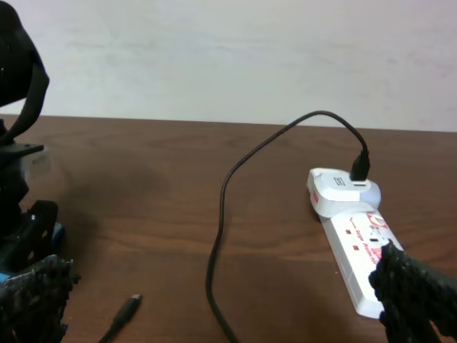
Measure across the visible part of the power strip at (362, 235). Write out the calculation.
Actual size ≈ 6.1 cm
Opposite edges: (332, 248), (388, 225)
Size in pixels = sqrt((388 - 332)^2 + (248 - 225)^2) = 61 px
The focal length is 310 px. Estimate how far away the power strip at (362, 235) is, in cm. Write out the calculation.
Distance from the camera = focal length * actual size / size in pixels = 310 * 6.1 / 61 = 31.0 cm
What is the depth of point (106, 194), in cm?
40.5
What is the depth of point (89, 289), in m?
0.282
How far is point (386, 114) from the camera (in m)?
0.593
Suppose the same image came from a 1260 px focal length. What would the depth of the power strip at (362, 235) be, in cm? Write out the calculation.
Distance from the camera = focal length * actual size / size in pixels = 1260 * 6.1 / 61 = 126.0 cm
